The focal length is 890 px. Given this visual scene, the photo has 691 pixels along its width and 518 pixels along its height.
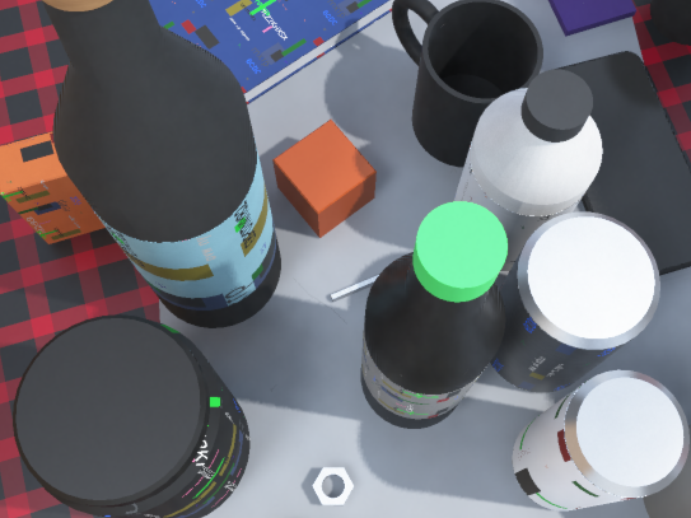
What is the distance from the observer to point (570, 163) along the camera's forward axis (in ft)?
1.363

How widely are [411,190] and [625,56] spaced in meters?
0.165

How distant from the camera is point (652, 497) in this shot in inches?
18.67

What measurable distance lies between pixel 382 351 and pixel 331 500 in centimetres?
14.4

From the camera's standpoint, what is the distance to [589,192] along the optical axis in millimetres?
537

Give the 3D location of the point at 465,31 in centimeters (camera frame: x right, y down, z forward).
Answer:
(7.0, -13.3, 51.9)

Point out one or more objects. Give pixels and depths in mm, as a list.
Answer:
- mug (467, 61): 552 mm
- can (574, 301): 398 mm
- jar (130, 423): 358 mm

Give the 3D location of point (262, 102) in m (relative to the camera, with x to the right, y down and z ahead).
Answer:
(-0.052, -0.099, 0.565)

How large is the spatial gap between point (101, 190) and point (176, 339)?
0.227 feet

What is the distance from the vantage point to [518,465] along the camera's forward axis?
475mm

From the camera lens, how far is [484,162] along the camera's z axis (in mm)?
432

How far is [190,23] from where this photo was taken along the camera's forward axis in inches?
22.26

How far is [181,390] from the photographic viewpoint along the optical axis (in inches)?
14.23

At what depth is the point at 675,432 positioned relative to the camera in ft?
1.207
